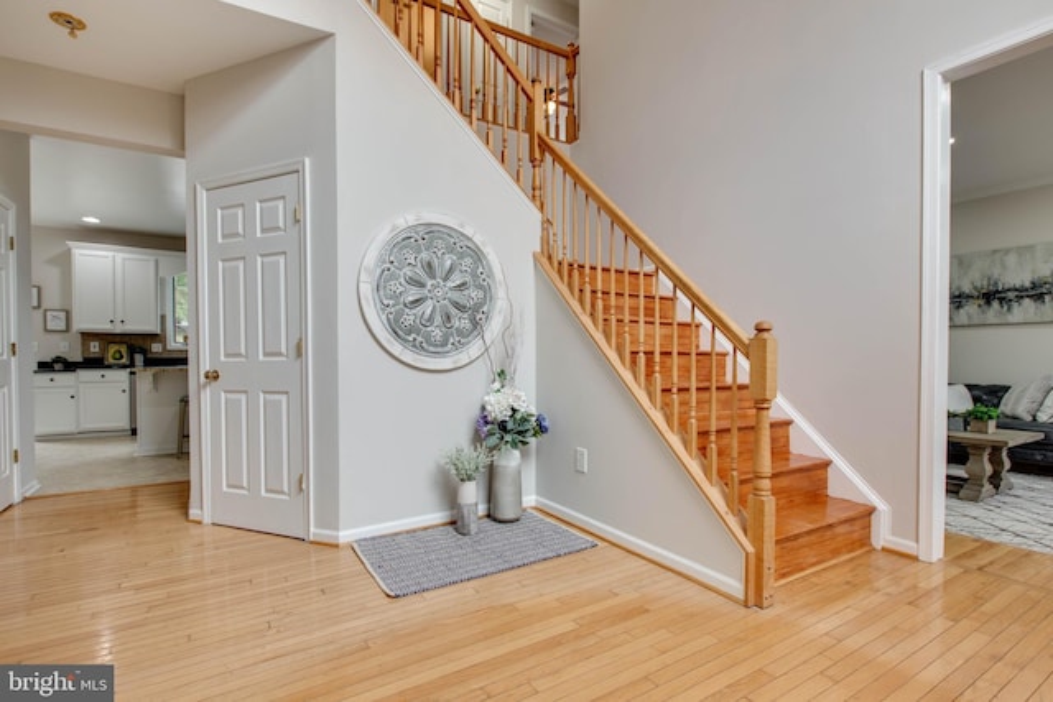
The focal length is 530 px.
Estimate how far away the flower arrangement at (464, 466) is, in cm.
309.0
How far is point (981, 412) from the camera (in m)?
3.897
